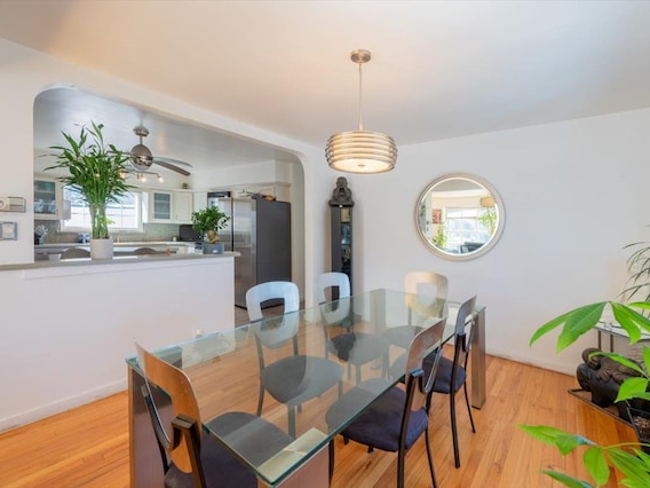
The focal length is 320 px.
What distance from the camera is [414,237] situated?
376 cm

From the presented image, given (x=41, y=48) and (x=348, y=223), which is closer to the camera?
(x=41, y=48)

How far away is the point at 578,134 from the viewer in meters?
2.81

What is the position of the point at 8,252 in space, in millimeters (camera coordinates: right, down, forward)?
(-1896, 52, 1989)

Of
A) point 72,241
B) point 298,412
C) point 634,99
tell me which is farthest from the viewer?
point 72,241

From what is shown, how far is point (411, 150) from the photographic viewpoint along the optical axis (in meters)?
3.76

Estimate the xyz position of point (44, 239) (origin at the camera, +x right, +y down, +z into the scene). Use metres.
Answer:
(-4.18, -0.06, 4.92)

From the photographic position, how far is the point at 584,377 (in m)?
2.38

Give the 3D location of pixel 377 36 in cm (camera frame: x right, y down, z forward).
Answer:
(28, -112, 173)

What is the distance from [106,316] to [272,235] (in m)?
2.90

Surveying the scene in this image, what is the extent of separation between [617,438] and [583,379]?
52 centimetres

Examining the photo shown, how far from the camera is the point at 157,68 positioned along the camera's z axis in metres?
2.14

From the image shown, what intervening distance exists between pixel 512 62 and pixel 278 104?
5.55ft

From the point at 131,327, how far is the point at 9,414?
768mm

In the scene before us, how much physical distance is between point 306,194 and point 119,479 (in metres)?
3.07

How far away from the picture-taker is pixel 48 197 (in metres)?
4.84

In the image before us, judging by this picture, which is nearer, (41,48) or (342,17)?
(342,17)

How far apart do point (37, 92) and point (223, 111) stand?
1.22 m

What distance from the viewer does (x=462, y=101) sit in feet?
8.28

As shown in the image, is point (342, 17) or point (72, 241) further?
point (72, 241)

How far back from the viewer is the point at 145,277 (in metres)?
2.59

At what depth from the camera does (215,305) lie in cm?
313

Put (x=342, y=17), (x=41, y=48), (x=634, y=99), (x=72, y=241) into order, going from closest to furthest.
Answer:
(x=342, y=17) → (x=41, y=48) → (x=634, y=99) → (x=72, y=241)
